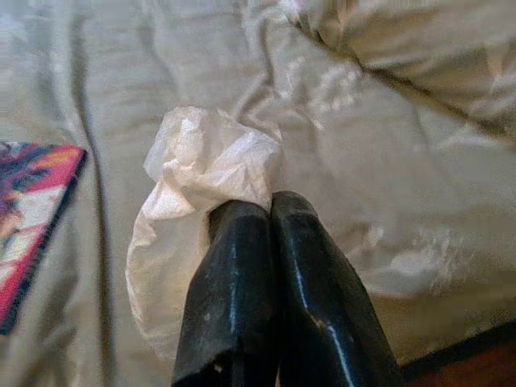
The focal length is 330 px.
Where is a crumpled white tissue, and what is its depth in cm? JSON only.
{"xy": [205, 174], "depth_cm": 9.4}
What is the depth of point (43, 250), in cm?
28.2
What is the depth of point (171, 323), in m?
0.108
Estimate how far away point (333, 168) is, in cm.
34.8
